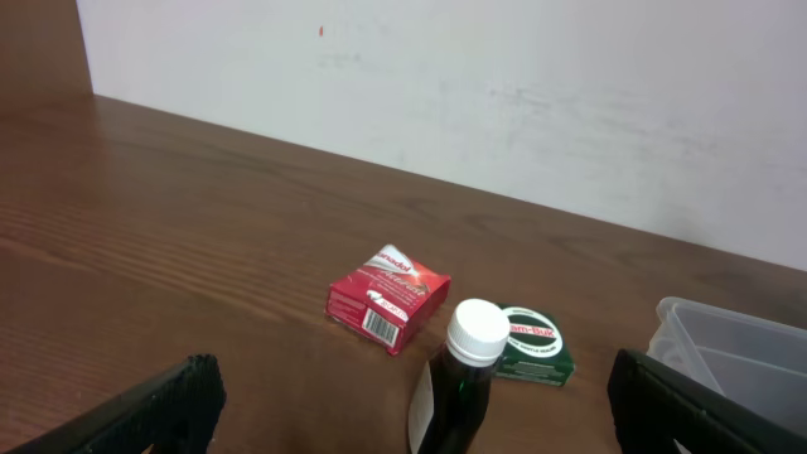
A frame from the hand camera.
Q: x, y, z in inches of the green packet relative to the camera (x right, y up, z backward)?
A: (3.9, -4.0, -12.3)
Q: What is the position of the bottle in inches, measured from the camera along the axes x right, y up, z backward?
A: (0.9, -3.6, -8.5)
